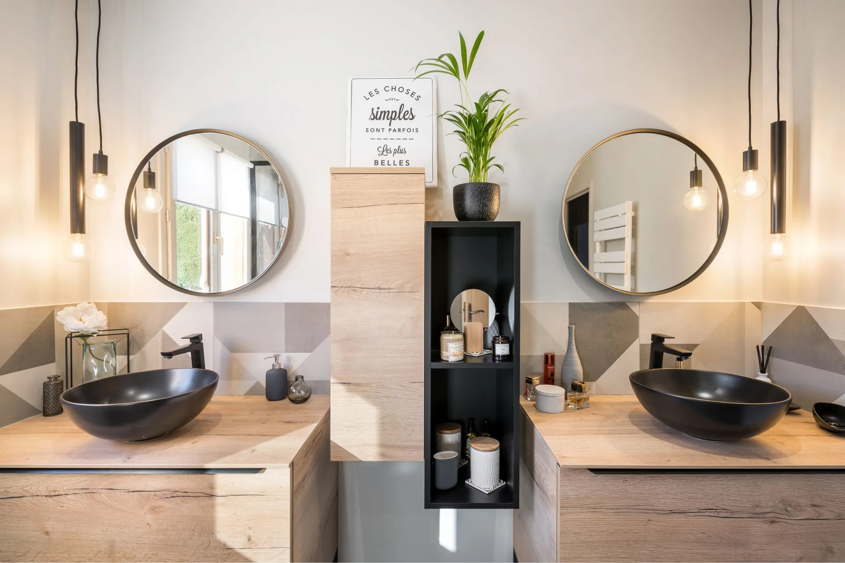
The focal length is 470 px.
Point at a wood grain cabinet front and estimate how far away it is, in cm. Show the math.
Location: (379, 312)
Edge pixels: (376, 459), (379, 168)
Size in pixels = √((379 − 376)² + (459 − 168)²) = 291 px
Actual size ≈ 76.5 cm
Distance from the camera = focal length × actual size ÷ size in pixels = 470 × 76.5 ÷ 291 = 123.6 cm
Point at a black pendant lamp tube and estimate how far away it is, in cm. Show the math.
Location: (778, 177)
Edge pixels: (778, 232), (779, 121)
Size in pixels = √((779 − 778)² + (232 − 121)²) = 111 px
Actual size ≈ 33.3 cm
Distance from the camera = focal length × actual size ÷ size in pixels = 470 × 33.3 ÷ 111 = 141.0 cm
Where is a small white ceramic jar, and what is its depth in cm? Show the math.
Location: (484, 462)
Edge pixels: (483, 436), (485, 488)
Size in pixels = √((485 − 483)² + (488 − 436)²) = 52 px
Actual size ≈ 14.1 cm
Distance from the camera = focal length × actual size ÷ size in pixels = 470 × 14.1 ÷ 52 = 127.4 cm
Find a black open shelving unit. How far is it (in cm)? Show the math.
Location: (473, 375)
Edge pixels: (471, 221), (473, 507)
Size in pixels = √((473 − 471)² + (507 − 221)²) = 286 px
Actual size ≈ 87.9 cm
Distance from the camera = focal length × actual size ÷ size in pixels = 470 × 87.9 ÷ 286 = 144.5 cm
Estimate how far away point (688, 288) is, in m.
1.530
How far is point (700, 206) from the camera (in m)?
1.495
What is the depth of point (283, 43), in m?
1.498
